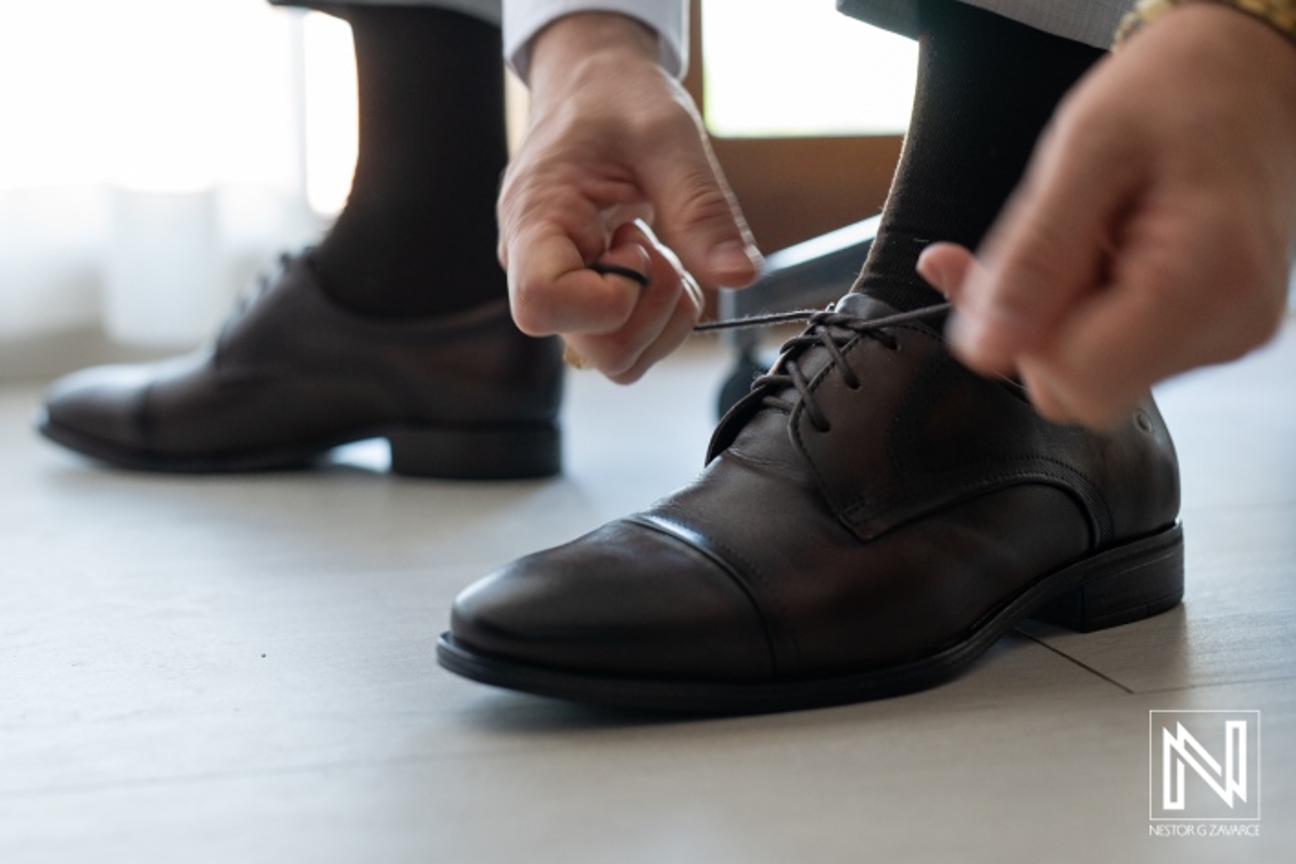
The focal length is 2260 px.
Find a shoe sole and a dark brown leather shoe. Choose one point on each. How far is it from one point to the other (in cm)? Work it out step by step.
Shoe sole: pixel (1047, 601), depth ≈ 82.5 cm
Dark brown leather shoe: pixel (839, 542), depth ≈ 77.9 cm
Offset across the image ≈ 8.5 cm
Depth offset = 82.5 - 77.9 = 4.6 cm
Total distance = √(offset across the image² + depth offset²) = √(8.5² + 4.6²) = 9.7 cm
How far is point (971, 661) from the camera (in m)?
0.790
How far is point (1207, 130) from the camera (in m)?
0.611
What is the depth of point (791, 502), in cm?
78.8
